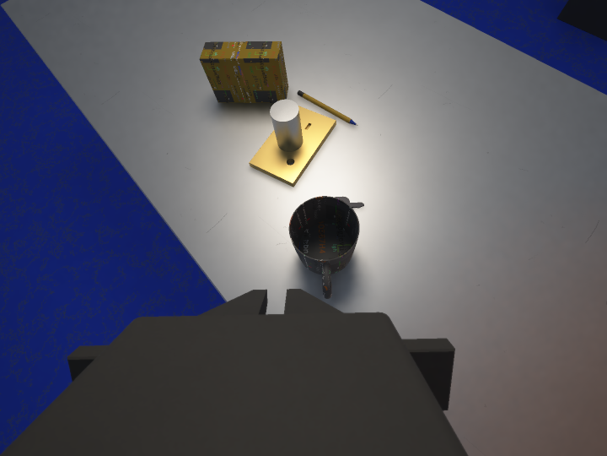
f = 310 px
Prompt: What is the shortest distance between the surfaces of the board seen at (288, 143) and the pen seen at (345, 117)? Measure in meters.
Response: 0.011

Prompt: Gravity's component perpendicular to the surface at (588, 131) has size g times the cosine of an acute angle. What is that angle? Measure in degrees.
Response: 0

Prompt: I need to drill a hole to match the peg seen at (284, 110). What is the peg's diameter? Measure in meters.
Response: 0.039

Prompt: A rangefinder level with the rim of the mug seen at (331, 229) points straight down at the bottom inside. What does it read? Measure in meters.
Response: 0.066

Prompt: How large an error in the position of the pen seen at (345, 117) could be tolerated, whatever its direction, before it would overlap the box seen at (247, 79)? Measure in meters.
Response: 0.017

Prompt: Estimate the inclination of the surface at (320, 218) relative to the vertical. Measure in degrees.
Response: 3

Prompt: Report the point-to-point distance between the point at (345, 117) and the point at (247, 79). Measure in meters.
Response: 0.161

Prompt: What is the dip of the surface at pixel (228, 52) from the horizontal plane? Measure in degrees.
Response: 0

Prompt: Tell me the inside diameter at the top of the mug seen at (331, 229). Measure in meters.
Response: 0.076

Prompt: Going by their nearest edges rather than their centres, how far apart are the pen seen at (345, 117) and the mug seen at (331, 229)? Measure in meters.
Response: 0.168

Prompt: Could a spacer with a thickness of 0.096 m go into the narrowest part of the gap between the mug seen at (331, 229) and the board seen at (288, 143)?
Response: no

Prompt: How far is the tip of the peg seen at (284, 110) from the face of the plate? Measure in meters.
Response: 0.063

